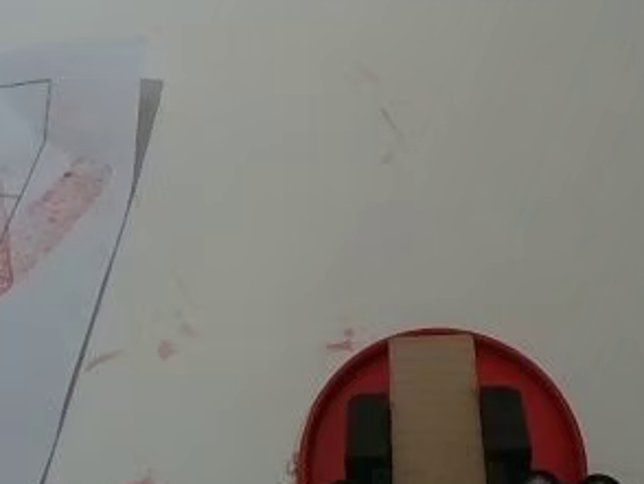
Are the camera and pixel (73, 257) separated by more than 9 cm? Return a boolean.
True
what depth is pixel (253, 171) at
Close to 24.1 cm.
What distance is pixel (638, 375) from the camera at?
Maybe 21.3 cm.
Say the depth of pixel (345, 22).
Roughly 26.7 cm from the viewpoint.
